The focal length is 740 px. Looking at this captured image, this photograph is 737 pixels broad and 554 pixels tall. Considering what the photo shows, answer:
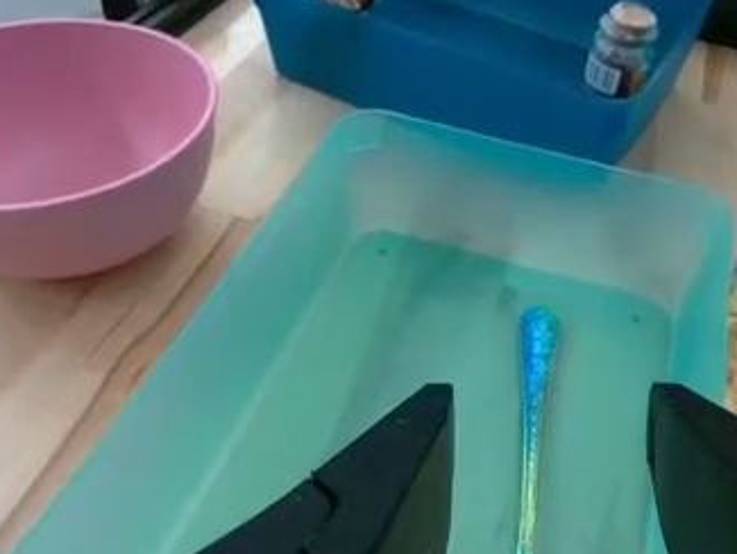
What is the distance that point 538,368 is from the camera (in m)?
0.320

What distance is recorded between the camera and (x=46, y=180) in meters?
0.408

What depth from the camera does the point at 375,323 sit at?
349 mm

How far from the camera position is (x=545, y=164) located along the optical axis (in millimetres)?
331

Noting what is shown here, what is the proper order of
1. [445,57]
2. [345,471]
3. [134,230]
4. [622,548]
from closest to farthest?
[345,471] → [622,548] → [134,230] → [445,57]

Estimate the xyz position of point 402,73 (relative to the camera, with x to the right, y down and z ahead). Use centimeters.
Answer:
(2.1, -11.8, 43.2)

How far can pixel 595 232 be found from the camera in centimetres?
34.6

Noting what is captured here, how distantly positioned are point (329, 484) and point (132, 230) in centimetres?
28.2

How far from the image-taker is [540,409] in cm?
30.9

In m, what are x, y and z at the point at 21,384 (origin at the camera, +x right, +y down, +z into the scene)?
(-0.141, 0.045, 0.329)

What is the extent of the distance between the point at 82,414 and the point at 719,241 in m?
0.276

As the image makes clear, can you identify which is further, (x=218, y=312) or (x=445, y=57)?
(x=445, y=57)

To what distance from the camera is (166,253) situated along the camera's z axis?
1.260 ft

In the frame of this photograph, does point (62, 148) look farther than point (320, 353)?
Yes

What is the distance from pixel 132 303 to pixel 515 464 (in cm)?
19.1

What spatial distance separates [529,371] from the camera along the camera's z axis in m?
0.320

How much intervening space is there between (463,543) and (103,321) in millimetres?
191

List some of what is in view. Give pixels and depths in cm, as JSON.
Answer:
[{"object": "green tray", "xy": [370, 343], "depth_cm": 34.1}, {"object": "iridescent spoon", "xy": [531, 527], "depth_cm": 27.3}]
